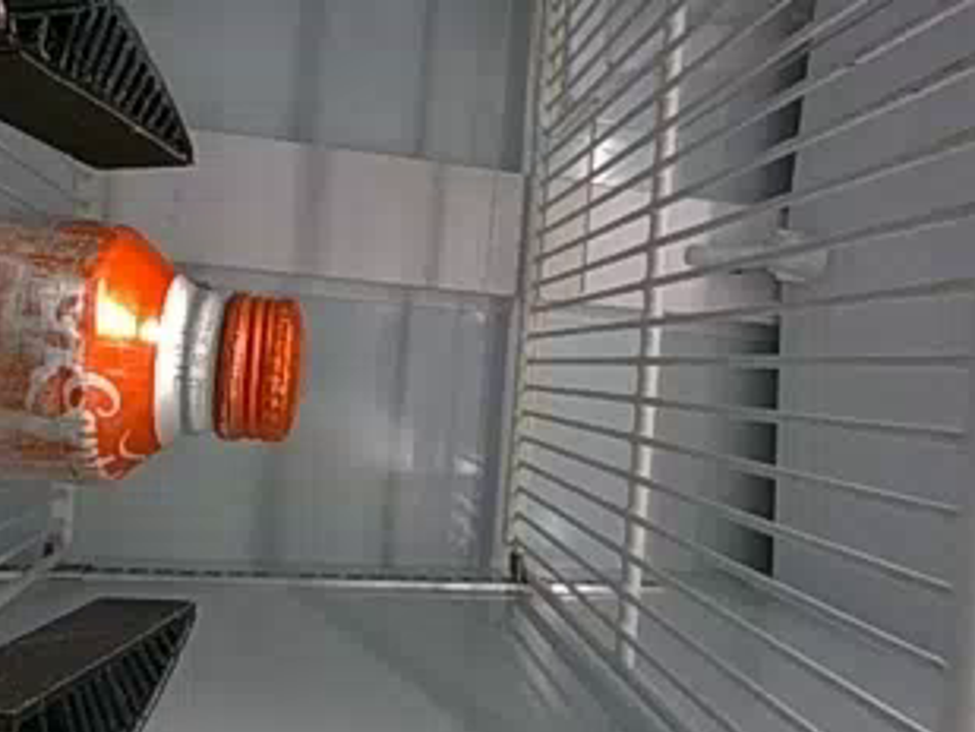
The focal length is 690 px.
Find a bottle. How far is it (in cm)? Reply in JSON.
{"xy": [64, 358], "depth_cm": 14.3}
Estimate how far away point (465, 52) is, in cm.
47.7
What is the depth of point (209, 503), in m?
0.450
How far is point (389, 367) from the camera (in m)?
0.471
